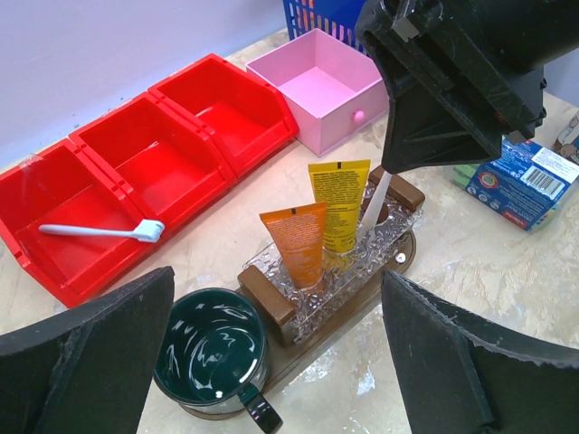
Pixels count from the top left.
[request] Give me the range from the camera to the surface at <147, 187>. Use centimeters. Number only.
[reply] 49.2
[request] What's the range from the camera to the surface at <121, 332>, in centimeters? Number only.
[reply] 10.2
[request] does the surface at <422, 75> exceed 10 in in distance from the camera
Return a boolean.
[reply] false
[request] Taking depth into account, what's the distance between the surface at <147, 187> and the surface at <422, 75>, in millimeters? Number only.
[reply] 428
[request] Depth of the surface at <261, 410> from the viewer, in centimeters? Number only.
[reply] 24.9
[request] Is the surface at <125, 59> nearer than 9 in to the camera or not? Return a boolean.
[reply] false
